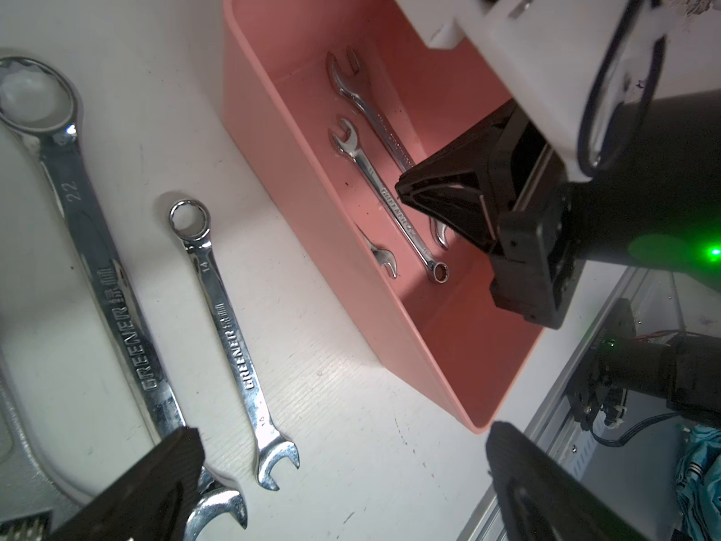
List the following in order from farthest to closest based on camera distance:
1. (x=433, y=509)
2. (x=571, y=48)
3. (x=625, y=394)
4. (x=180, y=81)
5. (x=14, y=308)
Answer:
(x=625, y=394) > (x=433, y=509) > (x=180, y=81) > (x=14, y=308) > (x=571, y=48)

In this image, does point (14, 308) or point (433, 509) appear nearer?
point (14, 308)

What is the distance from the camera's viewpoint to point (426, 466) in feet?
0.88

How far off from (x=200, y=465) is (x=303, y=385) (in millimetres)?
114

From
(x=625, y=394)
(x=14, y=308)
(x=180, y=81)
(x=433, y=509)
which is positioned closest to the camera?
(x=14, y=308)

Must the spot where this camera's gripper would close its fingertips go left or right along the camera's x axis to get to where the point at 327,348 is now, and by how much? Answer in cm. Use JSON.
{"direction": "left", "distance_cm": 2.0}

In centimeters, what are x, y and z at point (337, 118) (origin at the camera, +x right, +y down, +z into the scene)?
(-1.7, -10.3, 21.8)

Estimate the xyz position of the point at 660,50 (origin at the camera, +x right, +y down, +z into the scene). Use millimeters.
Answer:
(105, -72, 110)

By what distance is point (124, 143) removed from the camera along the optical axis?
15.1 centimetres

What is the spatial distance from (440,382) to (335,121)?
177 millimetres

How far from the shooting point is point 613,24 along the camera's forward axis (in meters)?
0.09

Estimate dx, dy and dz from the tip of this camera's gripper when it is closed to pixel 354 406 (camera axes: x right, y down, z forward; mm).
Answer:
(-1, 46, 133)

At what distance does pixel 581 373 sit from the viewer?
0.40m

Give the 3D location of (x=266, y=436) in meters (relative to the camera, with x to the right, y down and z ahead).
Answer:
(-0.060, 0.098, 0.191)

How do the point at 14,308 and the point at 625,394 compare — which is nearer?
the point at 14,308

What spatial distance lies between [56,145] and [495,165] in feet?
0.66

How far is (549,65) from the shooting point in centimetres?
8.7

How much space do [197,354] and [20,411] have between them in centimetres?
7.4

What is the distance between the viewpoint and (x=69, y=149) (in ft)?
0.45

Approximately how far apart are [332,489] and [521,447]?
0.603 ft

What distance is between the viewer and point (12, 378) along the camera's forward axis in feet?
0.43

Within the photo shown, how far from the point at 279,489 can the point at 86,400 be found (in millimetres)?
123

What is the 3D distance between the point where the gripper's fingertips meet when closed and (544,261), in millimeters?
97

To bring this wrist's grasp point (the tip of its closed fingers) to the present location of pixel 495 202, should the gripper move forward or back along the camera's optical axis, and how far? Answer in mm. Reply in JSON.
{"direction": "forward", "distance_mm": 45}

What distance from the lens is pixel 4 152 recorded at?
128 millimetres

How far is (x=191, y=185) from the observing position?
168 mm

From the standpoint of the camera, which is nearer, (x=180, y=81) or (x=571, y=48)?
(x=571, y=48)
